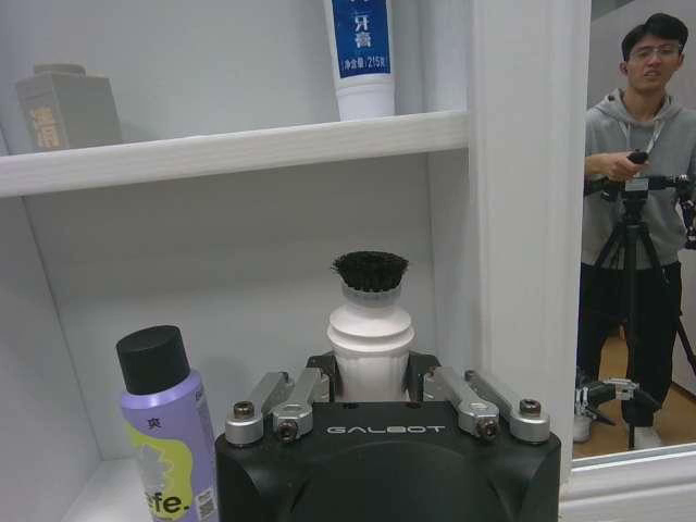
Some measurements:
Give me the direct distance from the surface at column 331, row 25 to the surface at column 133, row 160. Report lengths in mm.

124 mm

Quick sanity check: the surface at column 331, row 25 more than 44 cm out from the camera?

No

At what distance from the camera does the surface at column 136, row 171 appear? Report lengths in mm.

192 mm

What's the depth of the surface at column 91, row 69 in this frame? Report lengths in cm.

24.9 cm

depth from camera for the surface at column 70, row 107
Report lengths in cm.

21.3 cm

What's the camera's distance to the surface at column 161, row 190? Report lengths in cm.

28.2 cm

